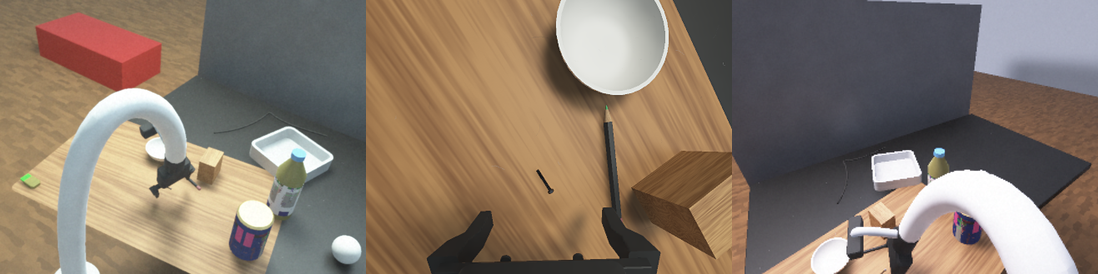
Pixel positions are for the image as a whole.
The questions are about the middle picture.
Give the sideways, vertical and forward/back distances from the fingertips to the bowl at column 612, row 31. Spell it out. Six centimetres right; thirteen centimetres up; seven centimetres forward.
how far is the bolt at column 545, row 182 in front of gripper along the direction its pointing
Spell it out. Three centimetres.
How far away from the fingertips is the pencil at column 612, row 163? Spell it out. Seven centimetres.
